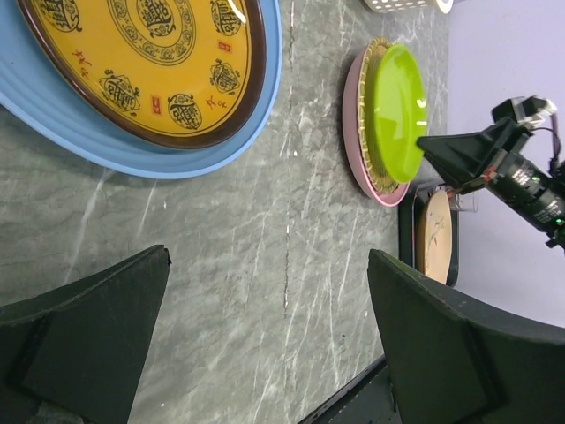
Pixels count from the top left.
From where the picture was taken, the surface at (484, 85) is about 76 cm away.
The surface at (434, 246) and the surface at (484, 85) sit about 39 cm from each other.
Of the two, the surface at (30, 28) and the surface at (434, 246), the one nearest the camera is the surface at (30, 28).
